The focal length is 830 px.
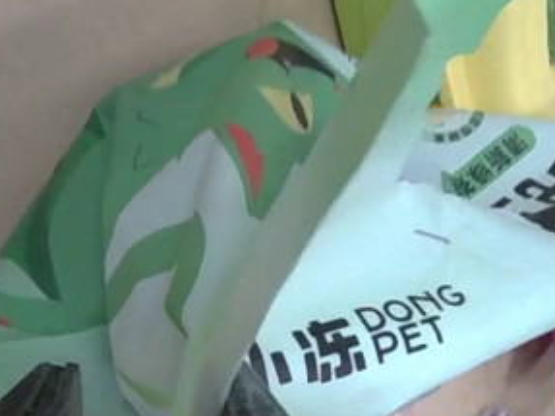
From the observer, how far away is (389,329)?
19.1 cm

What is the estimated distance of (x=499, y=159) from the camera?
27.8 centimetres

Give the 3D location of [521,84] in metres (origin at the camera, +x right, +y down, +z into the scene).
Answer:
(0.100, -0.051, 0.362)

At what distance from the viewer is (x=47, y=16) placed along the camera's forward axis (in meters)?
0.333

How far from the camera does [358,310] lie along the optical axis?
19.2cm

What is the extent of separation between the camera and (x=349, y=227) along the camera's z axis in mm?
199

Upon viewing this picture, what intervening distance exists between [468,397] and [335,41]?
0.210 m

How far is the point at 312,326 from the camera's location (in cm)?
18.6

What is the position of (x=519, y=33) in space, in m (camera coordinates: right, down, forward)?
(0.098, -0.071, 0.358)

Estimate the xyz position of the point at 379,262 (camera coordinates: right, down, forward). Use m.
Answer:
(0.024, 0.013, 0.203)

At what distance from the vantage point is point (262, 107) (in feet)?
0.796

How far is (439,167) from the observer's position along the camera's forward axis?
272 mm

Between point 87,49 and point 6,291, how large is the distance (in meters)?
0.121

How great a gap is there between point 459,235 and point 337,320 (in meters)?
0.047

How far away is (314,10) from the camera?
1.408 feet
